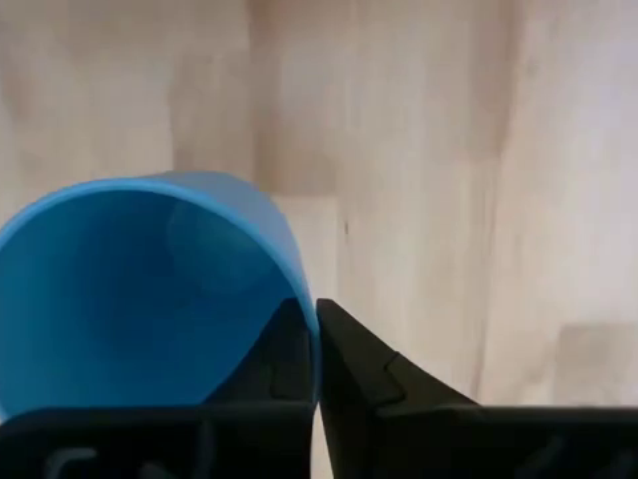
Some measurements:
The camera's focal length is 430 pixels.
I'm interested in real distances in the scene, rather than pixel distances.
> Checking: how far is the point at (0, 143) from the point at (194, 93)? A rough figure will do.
That's roughly 12 cm.
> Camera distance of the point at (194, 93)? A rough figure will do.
It's 23 cm away.
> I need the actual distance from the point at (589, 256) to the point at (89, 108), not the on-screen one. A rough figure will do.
Roughly 30 cm.
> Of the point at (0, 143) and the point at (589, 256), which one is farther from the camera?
That's the point at (589, 256).
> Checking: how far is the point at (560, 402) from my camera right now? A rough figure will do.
The depth is 29 cm.
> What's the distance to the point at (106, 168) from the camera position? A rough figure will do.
Looks like 24 cm.
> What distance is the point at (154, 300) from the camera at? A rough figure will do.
I'd estimate 15 cm.
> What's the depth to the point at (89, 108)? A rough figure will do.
The depth is 23 cm.
